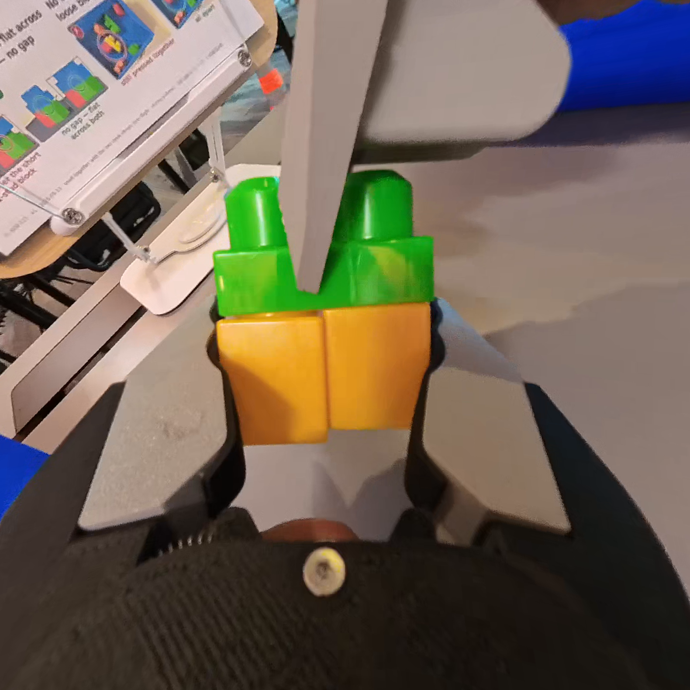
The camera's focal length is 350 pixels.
Which has more distance from the camera: pixel x=398, y=29 or pixel x=541, y=337? Reply in plain English. The more distant is pixel x=541, y=337.
Okay, pixel x=193, y=611 versus pixel x=621, y=174: which one's closer to the camera? Reply in plain English. Going with pixel x=193, y=611.
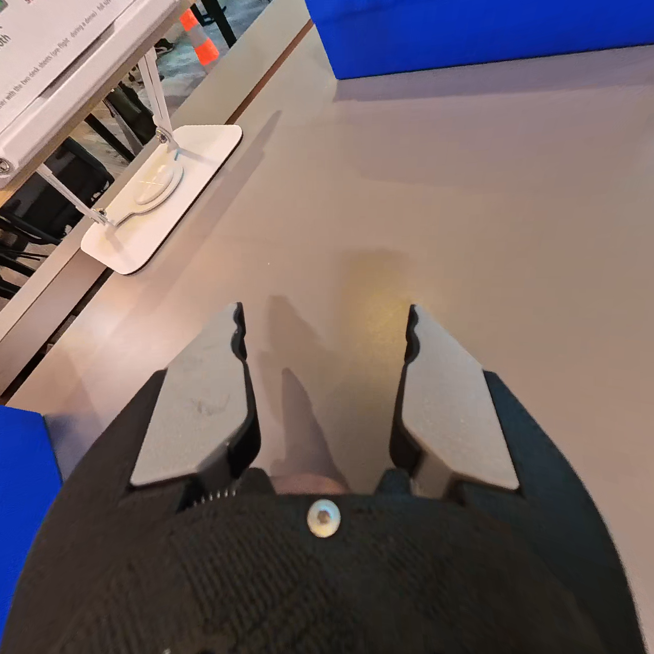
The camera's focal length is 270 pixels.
Which has more distance from the camera: pixel x=566, y=309 or pixel x=561, y=629? Reply in plain English. The more distant is pixel x=566, y=309.
Okay, pixel x=164, y=327 versus pixel x=280, y=151: which one's closer to the camera? Reply in plain English. Going with pixel x=164, y=327.
